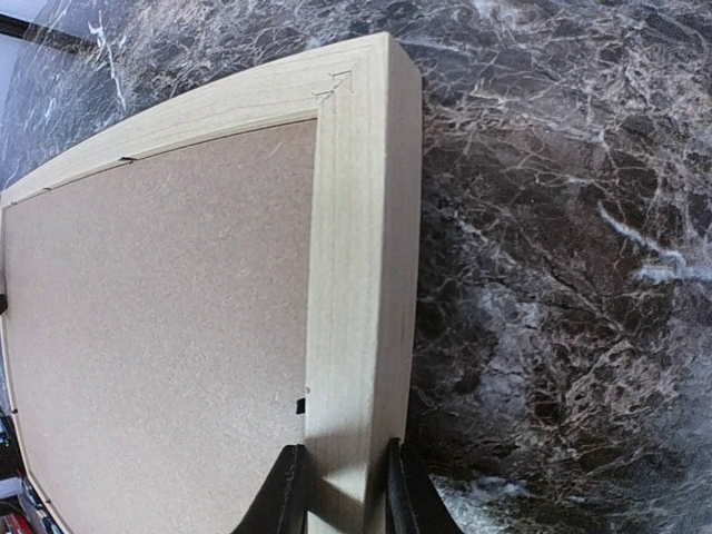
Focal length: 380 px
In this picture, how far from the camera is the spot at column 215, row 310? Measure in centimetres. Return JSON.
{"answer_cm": 11.6}
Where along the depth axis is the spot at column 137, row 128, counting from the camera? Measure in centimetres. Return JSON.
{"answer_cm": 13.0}
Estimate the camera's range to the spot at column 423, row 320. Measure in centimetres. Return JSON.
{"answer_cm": 10.0}
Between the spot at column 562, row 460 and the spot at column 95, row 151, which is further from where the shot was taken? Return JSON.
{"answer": "spot at column 95, row 151"}
